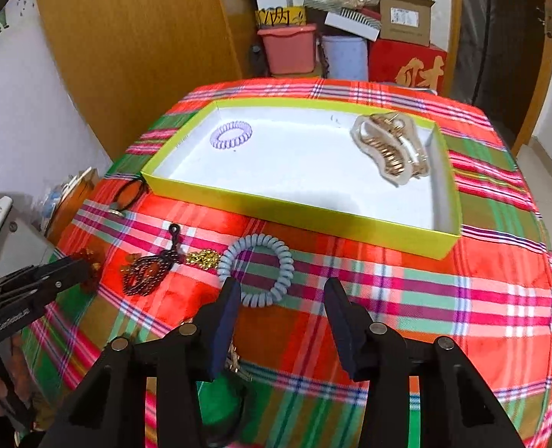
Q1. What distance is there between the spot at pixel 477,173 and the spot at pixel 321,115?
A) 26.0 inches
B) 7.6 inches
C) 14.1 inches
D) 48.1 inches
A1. B) 7.6 inches

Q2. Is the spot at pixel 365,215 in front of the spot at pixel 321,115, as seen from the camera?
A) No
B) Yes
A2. B) Yes

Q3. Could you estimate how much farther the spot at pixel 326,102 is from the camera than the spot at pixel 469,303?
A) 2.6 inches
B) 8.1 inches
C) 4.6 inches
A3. C) 4.6 inches

